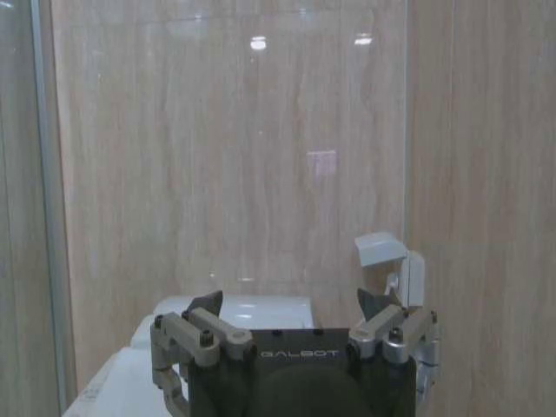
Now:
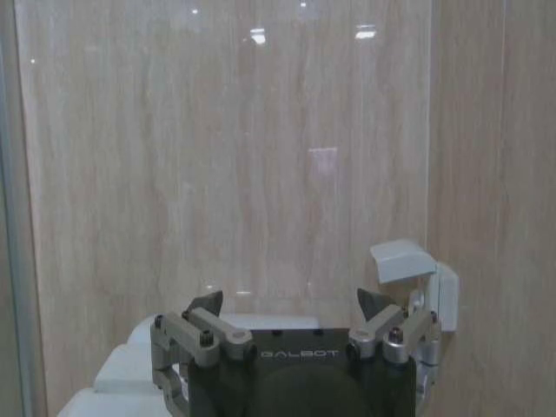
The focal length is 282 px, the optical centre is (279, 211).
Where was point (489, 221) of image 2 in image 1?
[445, 214]
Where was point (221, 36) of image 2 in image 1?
[229, 58]
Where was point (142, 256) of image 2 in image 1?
[160, 247]
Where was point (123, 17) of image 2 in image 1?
[145, 42]
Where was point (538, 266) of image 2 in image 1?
[472, 246]
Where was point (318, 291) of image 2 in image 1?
[312, 276]
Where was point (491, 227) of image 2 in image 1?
[446, 218]
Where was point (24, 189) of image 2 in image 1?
[59, 189]
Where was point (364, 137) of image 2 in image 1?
[351, 145]
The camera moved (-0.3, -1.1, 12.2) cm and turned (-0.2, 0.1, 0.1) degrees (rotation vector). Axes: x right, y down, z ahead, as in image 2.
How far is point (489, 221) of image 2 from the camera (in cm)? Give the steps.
Same point in image 1: (445, 214)
Lens distortion: small
Corrected for the turn = (445, 214) rotated by (0.2, -0.1, -0.1) degrees = (444, 213)
Shift in x = 444 − 489 = -45 px
Pixels from centre = 444 − 279 = 165 px
Depth = (focal length × move right − pixels from centre × move ahead) ÷ shift = (282 × (-0.3) − 165 × 12.2) ÷ (-45) = (-84.6 − 2013) ÷ (-45) = -2097.6 ÷ (-45) = 46.6 cm
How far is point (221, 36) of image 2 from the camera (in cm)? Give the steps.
Same point in image 1: (229, 58)
Lens distortion: small, but non-square pixels can throw off triangulation
Estimated depth ≈ 70.5 cm
